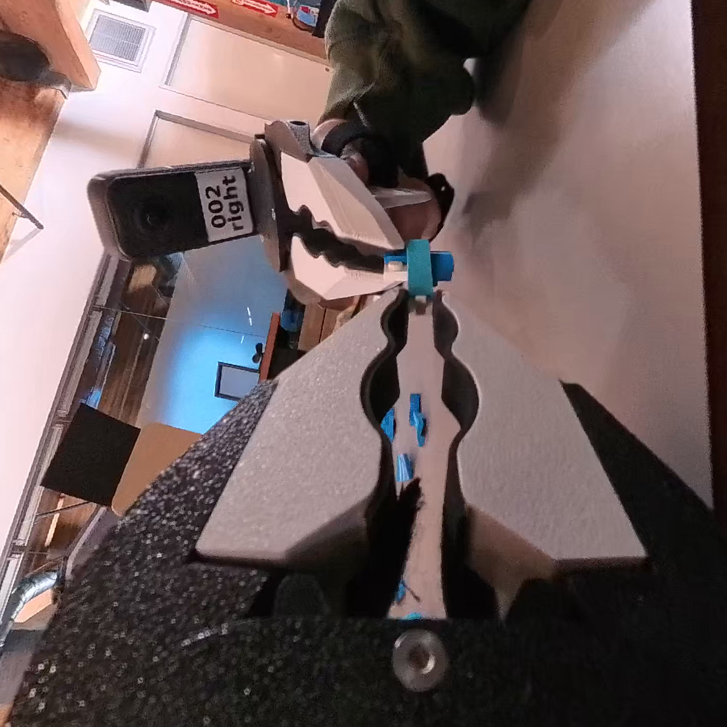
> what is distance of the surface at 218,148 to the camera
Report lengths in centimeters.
Somewhere near 446.7 cm.
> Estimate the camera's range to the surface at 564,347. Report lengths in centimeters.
About 14.4 cm.
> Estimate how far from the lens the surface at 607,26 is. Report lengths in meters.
0.148 m or so.
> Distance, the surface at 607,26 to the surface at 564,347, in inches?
It comes to 4.6 in.
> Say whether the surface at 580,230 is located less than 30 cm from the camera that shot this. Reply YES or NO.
YES
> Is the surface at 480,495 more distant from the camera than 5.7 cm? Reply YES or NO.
YES
